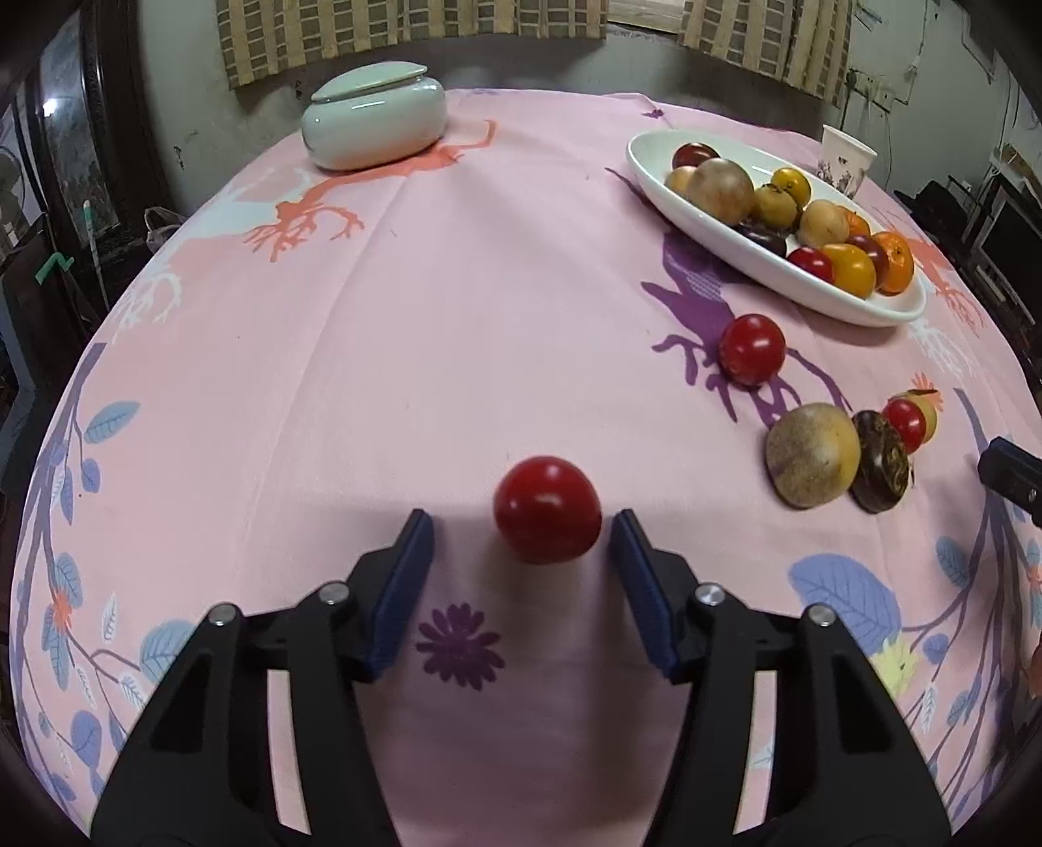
In image terms, the vertical direction the pale green lidded jar must move to reach the red cherry tomato at 546,516 is down.
In image terms, the vertical direction the pale green lidded jar must move to reach the tan round fruit at 811,455 is down.
In the photo, the pale green lidded jar appears, relative to the red cherry tomato at 546,516, more to the left.
the depth move for the tan round fruit at 811,455 to reach the white oval plate at 717,225, relative to the camera, is farther
direction to move the red cherry tomato at 546,516 to reach the white oval plate at 717,225, left or right: right
Since the tan round fruit at 811,455 won't move, the pale green lidded jar must go to the right in the image to meet it.
the depth move for the white oval plate at 717,225 to reach the pale green lidded jar, relative to the camera, is farther
In image terms, the vertical direction the white oval plate at 717,225 must move to reach the tan round fruit at 811,455 is down.
